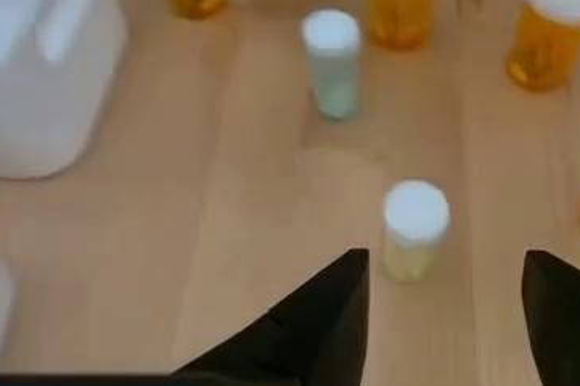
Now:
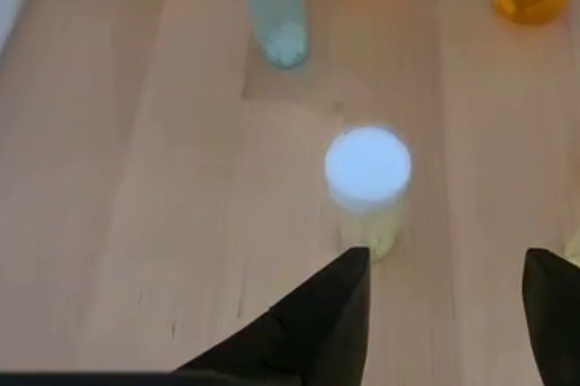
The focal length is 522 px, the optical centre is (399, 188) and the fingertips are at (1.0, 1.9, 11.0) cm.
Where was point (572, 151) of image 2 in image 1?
[571, 200]
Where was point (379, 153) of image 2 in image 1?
[413, 193]
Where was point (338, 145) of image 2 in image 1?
[381, 186]
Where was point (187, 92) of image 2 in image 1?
[256, 139]
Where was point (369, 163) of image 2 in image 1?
[405, 200]
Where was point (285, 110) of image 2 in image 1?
[337, 157]
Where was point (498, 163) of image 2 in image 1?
[510, 205]
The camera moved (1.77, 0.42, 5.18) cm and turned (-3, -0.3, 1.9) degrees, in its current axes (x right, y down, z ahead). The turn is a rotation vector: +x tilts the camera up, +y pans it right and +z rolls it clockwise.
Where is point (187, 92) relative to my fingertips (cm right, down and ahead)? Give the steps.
Same point in image 1: (256, 139)
Lens distortion: small
Without the rotation = (256, 139) rotated by (3, 0.3, -1.9) degrees = (256, 116)
Shift in x = 256 - 187 = 69 px
Pixels from centre = 256 - 399 = -143 px
Depth = (focal length × move right - pixels from centre × move ahead) / shift = (522 × 1.77 - (-143) × 5.18) / 69 = (923.94 - (-740.74)) / 69 = 1664.68 / 69 = 24.1 cm
Right of the camera = (x - centre x) × depth / focal length = (187 - 399) × 24.1 / 522 = -9.8 cm
Down from the camera = (y - centre y) × depth / focal length = (92 - 188) × 24.1 / 522 = -4.4 cm
Offset = (right, down, depth) - fingertips = (-9.8, -4.4, 24.1) - (1.0, 1.9, 11.0) = (-10.8, -6.3, 13.1) cm
Would the fingertips close on that exact spot? no
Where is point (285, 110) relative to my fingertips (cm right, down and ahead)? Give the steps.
Same point in image 1: (337, 157)
Lens distortion: small
Without the rotation = (337, 157) rotated by (3, 0.3, -1.9) degrees = (338, 132)
Shift in x = 338 - 285 = 53 px
Pixels from centre = 338 - 399 = -61 px
Depth = (focal length × move right - pixels from centre × move ahead) / shift = (522 × 1.77 - (-61) × 5.18) / 53 = (923.94 - (-315.98)) / 53 = 1239.92 / 53 = 23.4 cm
Right of the camera = (x - centre x) × depth / focal length = (285 - 399) × 23.4 / 522 = -5.1 cm
Down from the camera = (y - centre y) × depth / focal length = (110 - 188) × 23.4 / 522 = -3.5 cm
Offset = (right, down, depth) - fingertips = (-5.1, -3.5, 23.4) - (1.0, 1.9, 11.0) = (-6.1, -5.4, 12.4) cm
Would the fingertips close on that exact spot? no
